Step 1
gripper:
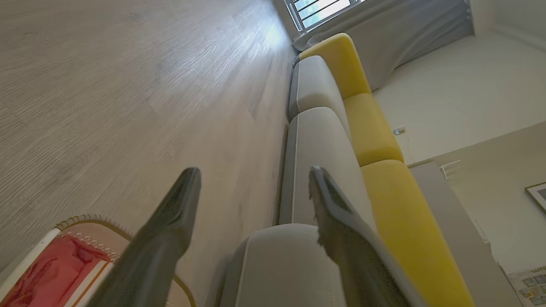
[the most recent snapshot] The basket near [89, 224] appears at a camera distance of 38 centimetres.
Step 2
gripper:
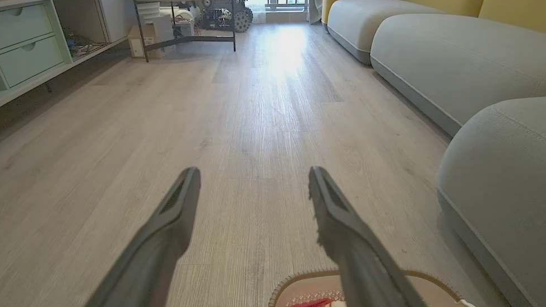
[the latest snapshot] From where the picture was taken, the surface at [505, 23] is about 136 centimetres away.
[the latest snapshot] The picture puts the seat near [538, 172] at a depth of 44 centimetres.
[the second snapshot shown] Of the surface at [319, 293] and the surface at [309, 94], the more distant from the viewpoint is the surface at [309, 94].
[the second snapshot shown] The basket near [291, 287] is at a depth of 44 centimetres.
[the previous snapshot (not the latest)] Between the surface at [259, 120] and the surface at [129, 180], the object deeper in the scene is the surface at [259, 120].
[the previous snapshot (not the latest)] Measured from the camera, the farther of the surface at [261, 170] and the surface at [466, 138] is the surface at [466, 138].
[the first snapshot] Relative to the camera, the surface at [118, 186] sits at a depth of 59 centimetres.
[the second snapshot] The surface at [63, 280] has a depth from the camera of 59 centimetres.
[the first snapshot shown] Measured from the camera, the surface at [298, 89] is 217 centimetres away.
